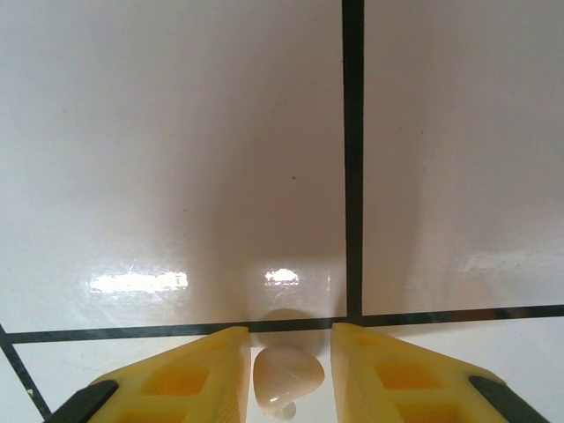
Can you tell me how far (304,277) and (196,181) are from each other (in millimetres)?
35

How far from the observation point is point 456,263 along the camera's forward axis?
84mm

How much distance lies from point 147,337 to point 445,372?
76mm

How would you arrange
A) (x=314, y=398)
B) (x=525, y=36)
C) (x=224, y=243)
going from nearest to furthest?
(x=525, y=36) < (x=224, y=243) < (x=314, y=398)

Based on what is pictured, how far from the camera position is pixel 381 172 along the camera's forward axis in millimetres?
74

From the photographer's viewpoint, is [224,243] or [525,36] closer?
[525,36]

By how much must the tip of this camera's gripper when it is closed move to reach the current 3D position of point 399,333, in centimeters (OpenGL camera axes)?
(3.0, 0.2, -0.1)

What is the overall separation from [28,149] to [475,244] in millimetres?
103

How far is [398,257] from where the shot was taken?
84 mm

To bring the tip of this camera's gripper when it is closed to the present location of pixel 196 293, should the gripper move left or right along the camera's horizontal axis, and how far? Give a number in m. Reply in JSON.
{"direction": "left", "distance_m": 0.024}

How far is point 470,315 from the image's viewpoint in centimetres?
9.1

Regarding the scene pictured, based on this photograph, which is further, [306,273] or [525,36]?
[306,273]

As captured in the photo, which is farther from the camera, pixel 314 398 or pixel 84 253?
pixel 314 398

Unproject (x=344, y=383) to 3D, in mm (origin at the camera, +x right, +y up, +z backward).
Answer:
(14, -37, -75)

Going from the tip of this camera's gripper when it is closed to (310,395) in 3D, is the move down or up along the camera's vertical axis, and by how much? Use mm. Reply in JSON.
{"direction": "down", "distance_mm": 21}

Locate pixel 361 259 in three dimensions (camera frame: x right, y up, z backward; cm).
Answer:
(1.9, -1.1, -8.4)

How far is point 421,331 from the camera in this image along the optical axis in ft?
0.307

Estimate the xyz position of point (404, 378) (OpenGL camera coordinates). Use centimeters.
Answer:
(2.5, -3.3, -7.0)

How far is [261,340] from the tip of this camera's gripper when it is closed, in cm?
0.8

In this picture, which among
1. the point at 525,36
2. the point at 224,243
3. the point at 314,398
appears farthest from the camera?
the point at 314,398

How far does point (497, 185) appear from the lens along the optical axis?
75mm

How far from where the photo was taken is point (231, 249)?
0.084m

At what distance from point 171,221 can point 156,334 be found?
36mm

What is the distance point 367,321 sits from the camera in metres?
0.092

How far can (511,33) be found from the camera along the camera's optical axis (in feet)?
0.205

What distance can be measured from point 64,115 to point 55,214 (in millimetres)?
24

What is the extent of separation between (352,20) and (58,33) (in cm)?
5.5
